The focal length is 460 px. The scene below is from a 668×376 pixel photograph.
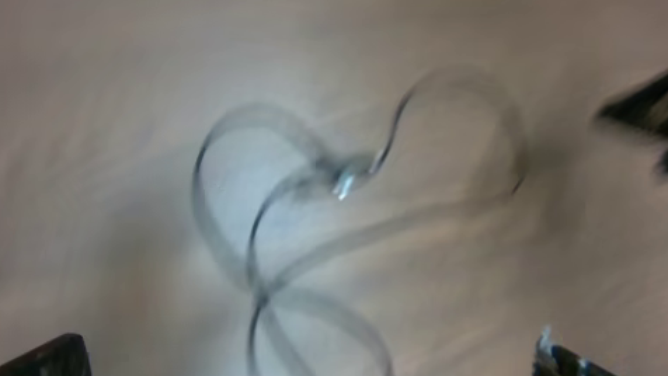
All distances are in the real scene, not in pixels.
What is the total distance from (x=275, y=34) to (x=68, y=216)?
0.890 ft

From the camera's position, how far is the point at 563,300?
1.789 ft

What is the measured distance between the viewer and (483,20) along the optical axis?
0.55m

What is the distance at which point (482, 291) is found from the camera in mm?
516

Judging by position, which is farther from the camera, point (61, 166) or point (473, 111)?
point (473, 111)

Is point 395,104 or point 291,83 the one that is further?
point 395,104

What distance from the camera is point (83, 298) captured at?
40.3 centimetres

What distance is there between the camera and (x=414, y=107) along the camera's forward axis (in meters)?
0.52

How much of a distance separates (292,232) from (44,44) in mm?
294

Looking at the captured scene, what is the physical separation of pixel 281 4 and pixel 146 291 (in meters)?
0.32

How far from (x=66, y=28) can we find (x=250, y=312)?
0.32m

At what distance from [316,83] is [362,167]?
0.334ft

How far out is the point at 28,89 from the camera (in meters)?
0.41

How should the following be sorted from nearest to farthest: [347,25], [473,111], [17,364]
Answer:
[17,364] → [347,25] → [473,111]

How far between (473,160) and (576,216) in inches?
6.04

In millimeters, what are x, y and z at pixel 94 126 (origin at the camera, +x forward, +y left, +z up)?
(421, 225, 57)

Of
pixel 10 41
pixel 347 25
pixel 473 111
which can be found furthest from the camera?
pixel 473 111

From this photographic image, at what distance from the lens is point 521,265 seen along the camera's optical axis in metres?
0.53

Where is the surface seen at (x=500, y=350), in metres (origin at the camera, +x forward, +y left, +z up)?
(0.516, -0.188, -0.184)

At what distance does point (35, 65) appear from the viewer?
0.41 m

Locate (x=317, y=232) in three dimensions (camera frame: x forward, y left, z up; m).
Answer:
(0.471, 0.017, -0.046)

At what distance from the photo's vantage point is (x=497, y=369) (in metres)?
0.51
